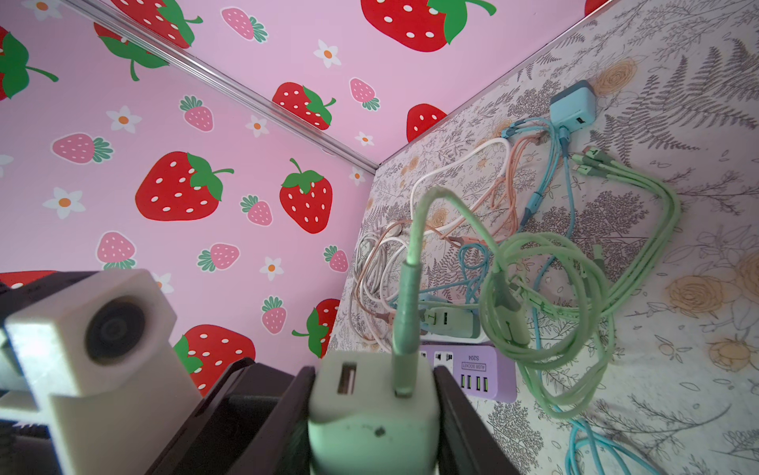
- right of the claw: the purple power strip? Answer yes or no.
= Yes.
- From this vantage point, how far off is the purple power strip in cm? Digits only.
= 28.9
